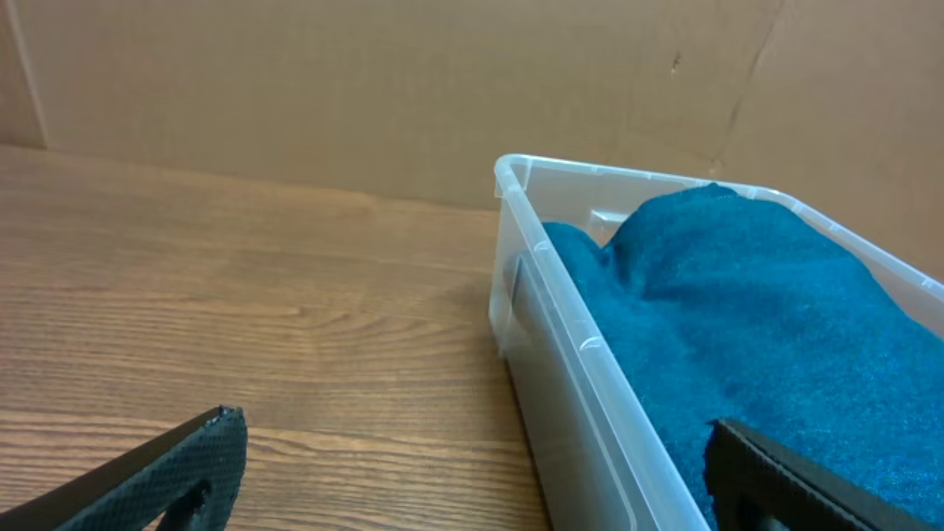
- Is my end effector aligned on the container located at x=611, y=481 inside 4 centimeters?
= nope
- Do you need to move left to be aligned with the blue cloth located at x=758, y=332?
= nope
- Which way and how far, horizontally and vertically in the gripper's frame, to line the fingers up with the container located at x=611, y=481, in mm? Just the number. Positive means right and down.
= [49, 71]
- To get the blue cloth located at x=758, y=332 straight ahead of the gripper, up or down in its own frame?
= down
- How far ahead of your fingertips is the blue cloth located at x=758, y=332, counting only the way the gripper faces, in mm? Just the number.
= 136
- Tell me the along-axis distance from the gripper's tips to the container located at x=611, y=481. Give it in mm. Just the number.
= 48
